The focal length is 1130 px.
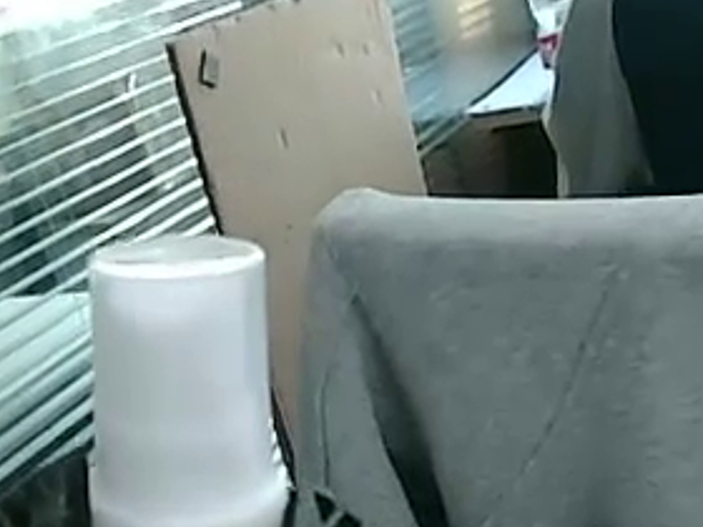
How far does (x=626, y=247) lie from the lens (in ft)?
1.75

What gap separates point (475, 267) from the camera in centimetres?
57.7

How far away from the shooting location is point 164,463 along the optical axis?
122mm

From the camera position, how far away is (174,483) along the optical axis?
0.12 metres

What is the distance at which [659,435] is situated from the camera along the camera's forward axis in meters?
0.57

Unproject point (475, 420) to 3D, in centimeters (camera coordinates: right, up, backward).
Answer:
(6.7, -8.5, -61.3)

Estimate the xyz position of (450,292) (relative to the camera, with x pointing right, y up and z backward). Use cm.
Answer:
(5.1, -1.5, -59.1)

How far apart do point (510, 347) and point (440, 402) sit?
55 millimetres

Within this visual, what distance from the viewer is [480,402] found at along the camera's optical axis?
608 mm

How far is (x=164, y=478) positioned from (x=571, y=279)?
0.45 meters

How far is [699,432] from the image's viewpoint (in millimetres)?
555

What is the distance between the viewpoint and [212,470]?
12.3cm

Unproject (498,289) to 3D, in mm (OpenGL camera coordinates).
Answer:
(73, -14, -576)

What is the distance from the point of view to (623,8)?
32.36 inches
